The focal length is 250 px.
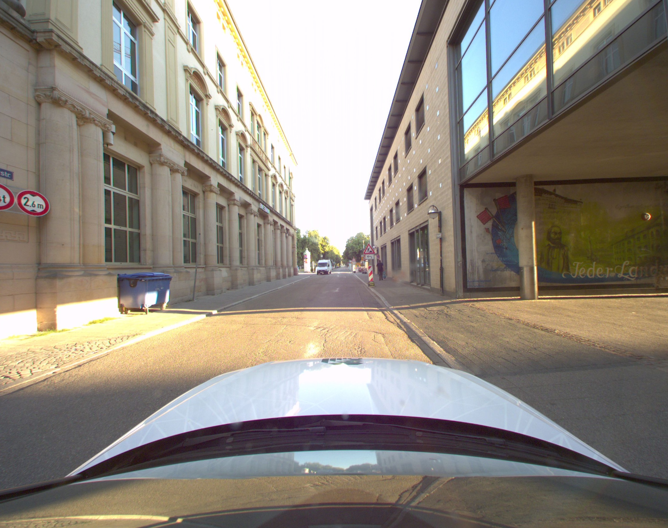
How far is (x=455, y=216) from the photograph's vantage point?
9.28m

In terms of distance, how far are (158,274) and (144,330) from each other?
2959 mm

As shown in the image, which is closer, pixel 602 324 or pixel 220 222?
pixel 602 324

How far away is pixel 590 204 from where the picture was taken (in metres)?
9.22

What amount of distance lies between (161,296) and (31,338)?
131 inches

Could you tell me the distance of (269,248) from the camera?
24285 mm

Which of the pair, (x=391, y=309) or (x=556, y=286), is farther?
(x=556, y=286)

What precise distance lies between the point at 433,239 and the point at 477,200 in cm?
266

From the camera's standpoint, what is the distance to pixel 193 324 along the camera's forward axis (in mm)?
7288

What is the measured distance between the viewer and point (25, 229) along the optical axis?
5.96m

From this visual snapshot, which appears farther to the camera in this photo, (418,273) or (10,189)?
(418,273)

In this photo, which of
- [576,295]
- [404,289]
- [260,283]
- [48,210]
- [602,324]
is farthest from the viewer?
[260,283]

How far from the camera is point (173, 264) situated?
1063 cm

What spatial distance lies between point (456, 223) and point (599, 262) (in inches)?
212

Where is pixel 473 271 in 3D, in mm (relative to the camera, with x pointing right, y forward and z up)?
(4965, 9222, -328)

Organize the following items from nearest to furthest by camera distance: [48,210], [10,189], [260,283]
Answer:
1. [10,189]
2. [48,210]
3. [260,283]

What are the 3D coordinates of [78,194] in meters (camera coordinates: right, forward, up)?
(-7.10, 6.84, 1.83)

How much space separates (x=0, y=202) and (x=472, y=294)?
13.0m

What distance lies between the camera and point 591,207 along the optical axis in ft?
30.2

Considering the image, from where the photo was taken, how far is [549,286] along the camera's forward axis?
9176 mm

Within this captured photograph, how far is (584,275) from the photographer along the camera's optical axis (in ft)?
30.1

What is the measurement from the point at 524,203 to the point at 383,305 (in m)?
5.96

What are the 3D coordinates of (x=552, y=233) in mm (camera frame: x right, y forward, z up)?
(7877, 9207, 1038)
